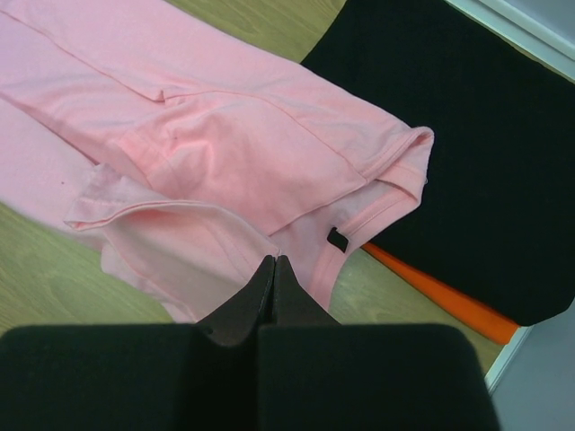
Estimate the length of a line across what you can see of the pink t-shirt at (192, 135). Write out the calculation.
Real size ≈ 24.0 cm
Edges: (122, 279), (239, 41)
Size in pixels = √((239 − 122)² + (279 − 41)²) = 265 px
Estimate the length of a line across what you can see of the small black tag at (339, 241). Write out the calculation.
Real size ≈ 1.9 cm
Edges: (330, 232), (346, 248)
Size in pixels = √((346 − 330)² + (248 − 232)²) = 23 px
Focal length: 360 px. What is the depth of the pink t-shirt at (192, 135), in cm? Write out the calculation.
Distance from the camera = focal length × real size / size in pixels = 360 × 24.0 / 265 = 32.6 cm
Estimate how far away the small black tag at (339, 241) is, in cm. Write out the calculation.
Distance from the camera = focal length × real size / size in pixels = 360 × 1.9 / 23 = 29.7 cm
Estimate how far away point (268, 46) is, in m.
0.351
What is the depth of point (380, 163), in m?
0.267
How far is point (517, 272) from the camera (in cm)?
27.0
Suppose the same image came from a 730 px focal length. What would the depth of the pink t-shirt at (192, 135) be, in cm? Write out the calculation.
Distance from the camera = focal length × real size / size in pixels = 730 × 24.0 / 265 = 66.1 cm
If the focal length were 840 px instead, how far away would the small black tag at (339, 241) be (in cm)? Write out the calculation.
Distance from the camera = focal length × real size / size in pixels = 840 × 1.9 / 23 = 69.4 cm
